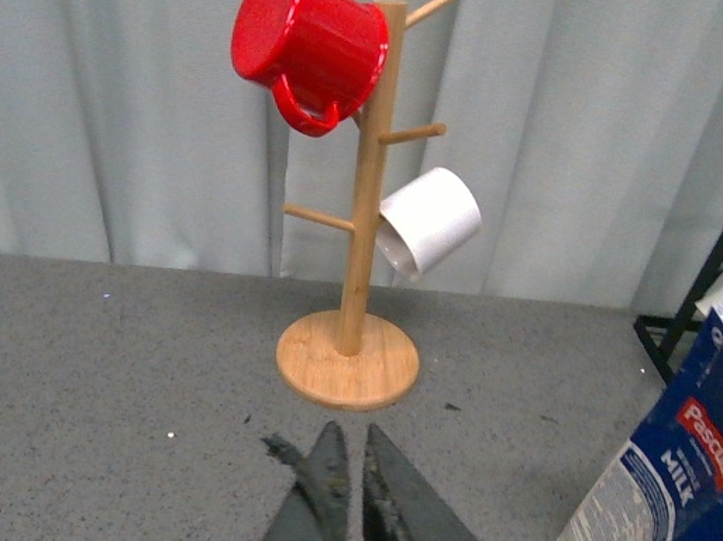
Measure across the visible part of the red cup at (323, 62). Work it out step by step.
Real size: about 9.2 cm
Edge pixels: (235, 28), (375, 83)
Size in pixels = sqrt((375 - 235)^2 + (83 - 28)^2) = 150 px
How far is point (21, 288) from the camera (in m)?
0.599
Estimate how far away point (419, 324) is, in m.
0.578
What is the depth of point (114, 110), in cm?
55.6
